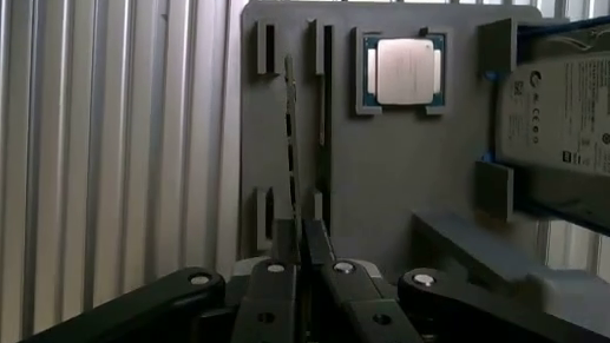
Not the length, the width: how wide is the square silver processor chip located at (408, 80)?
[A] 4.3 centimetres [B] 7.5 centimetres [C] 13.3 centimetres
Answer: [A]
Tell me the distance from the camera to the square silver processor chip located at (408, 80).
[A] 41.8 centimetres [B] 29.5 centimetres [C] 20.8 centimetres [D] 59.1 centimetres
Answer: [B]
